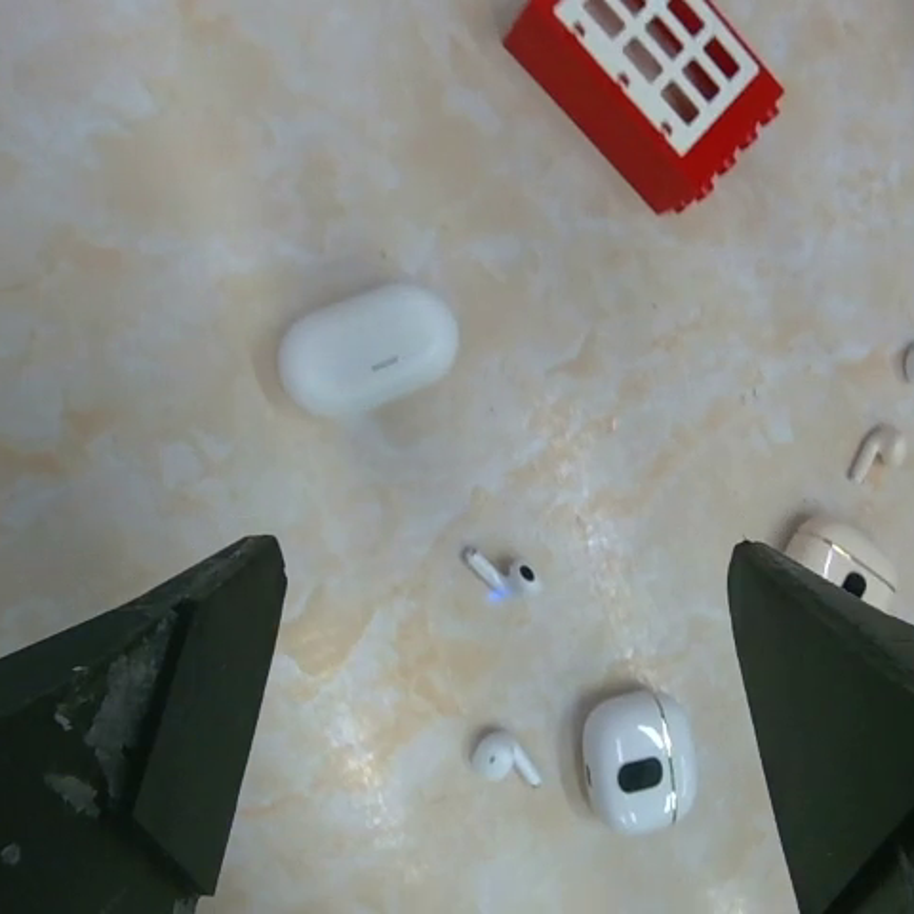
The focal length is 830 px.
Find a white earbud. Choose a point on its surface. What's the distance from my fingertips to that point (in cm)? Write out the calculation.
Where the fingertips would meet: at (499, 564), depth: about 14.9 cm
White earbud: at (499, 756), depth: about 31.7 cm
Ahead = object depth - fingertip depth = 31.7 - 14.9 = 16.8 cm
Right of the fingertips: about 0.0 cm
Down from the fingertips: about 9.6 cm
Total distance = sqrt(ahead^2 + right^2 + down^2) = sqrt(16.8^2 + 0.0^2 + 9.6^2) = 19.3 cm
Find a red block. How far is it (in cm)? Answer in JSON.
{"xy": [644, 65], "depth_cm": 31.5}
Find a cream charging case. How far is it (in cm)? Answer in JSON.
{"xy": [831, 547], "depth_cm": 35.0}
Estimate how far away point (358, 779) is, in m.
0.306
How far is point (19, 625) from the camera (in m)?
0.273
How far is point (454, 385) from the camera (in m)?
0.322
